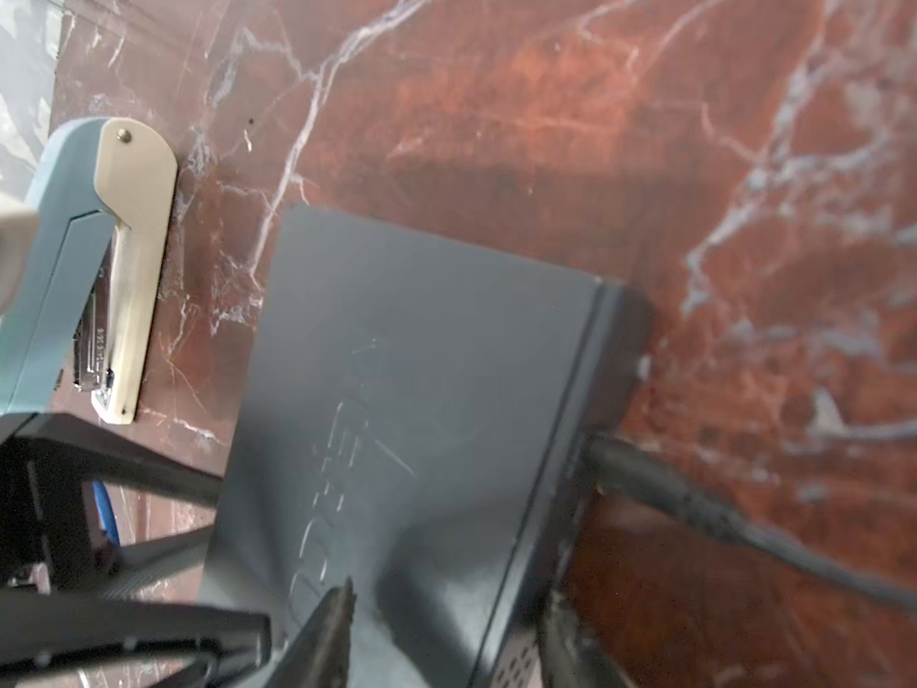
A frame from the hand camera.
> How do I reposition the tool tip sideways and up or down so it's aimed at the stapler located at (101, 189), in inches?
Left 6.4 inches, then up 2.2 inches
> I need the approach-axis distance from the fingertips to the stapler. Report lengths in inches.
Around 6.7 inches
